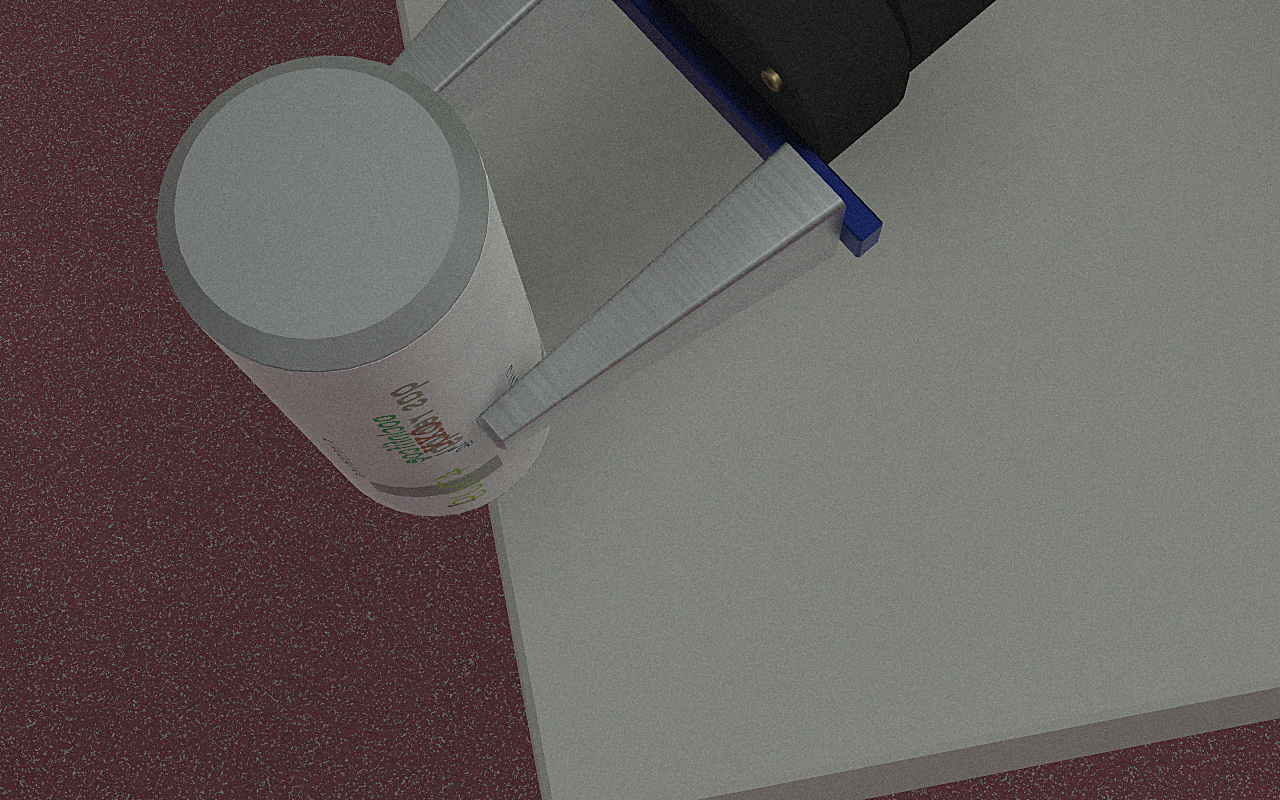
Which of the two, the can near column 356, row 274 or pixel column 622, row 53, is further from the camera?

My answer is pixel column 622, row 53.

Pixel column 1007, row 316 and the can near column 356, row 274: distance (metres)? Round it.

approx 0.33m

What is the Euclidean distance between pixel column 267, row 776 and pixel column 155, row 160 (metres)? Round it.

Looks like 0.61m.

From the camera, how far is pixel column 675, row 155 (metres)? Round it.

0.61m.

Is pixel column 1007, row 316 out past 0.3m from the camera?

yes

